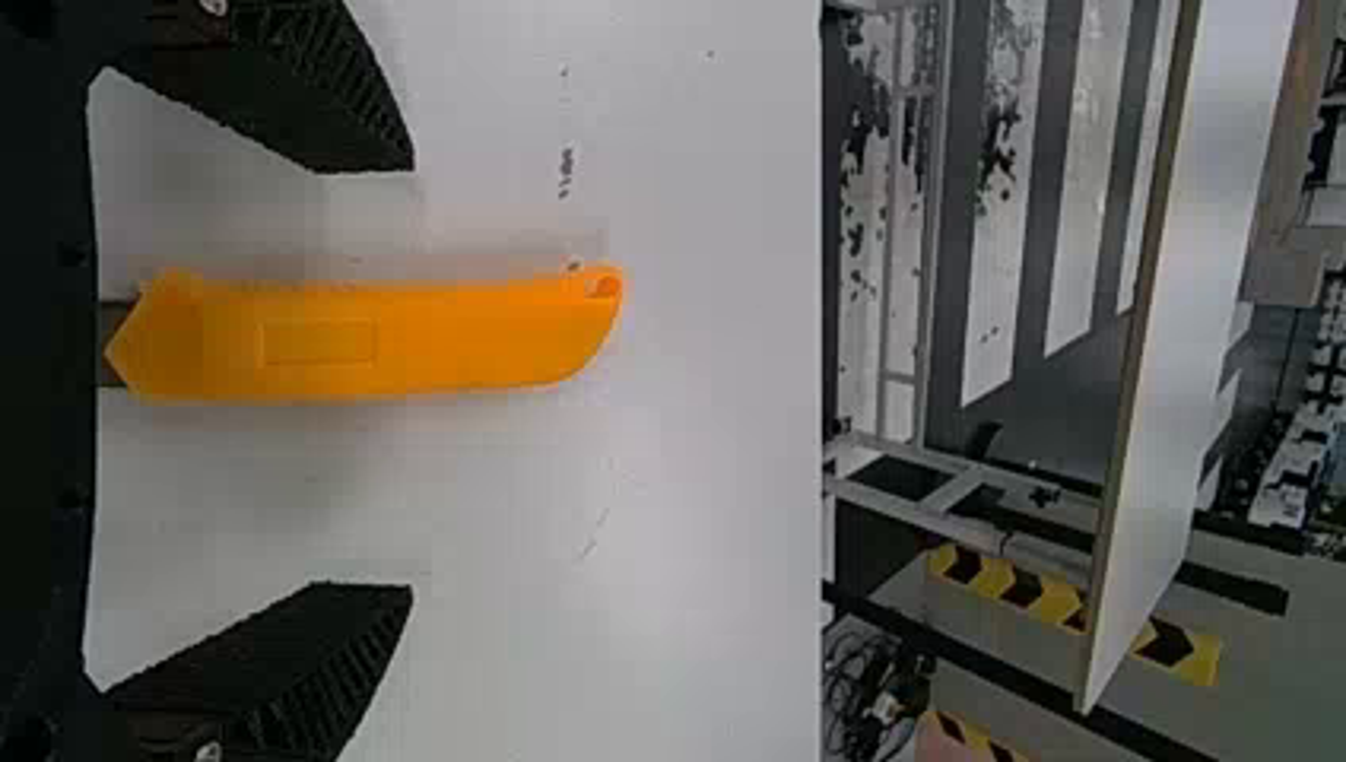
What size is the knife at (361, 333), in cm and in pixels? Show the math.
Physical span ≈ 12.2 cm
Opposite edges: (112, 337), (613, 329)
Span in the image = sqrt((613 - 112)^2 + (337 - 329)^2) = 501 px
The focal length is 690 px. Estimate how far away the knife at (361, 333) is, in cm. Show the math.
Distance from the camera = focal length * physical span / span in the image = 690 * 12.2 / 501 = 16.8 cm
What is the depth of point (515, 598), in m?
0.237
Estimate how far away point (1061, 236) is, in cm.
261.6
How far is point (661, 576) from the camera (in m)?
0.287
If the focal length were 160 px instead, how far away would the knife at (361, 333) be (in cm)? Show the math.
Distance from the camera = focal length * physical span / span in the image = 160 * 12.2 / 501 = 3.9 cm
